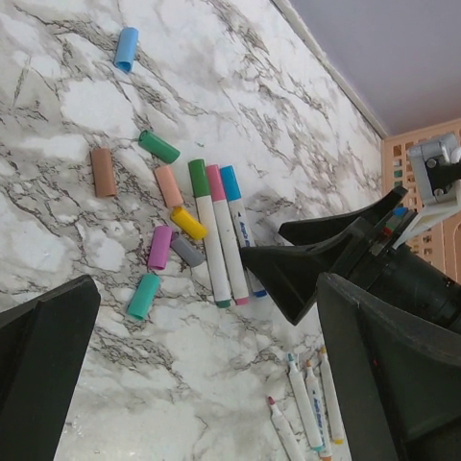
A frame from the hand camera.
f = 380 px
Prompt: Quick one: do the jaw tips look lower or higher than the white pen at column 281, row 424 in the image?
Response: higher

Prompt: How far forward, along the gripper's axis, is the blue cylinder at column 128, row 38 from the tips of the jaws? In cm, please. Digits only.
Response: 19.6

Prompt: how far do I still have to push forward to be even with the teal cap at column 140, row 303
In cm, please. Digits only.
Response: 4.3

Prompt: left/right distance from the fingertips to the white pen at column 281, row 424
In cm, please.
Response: right by 6.2

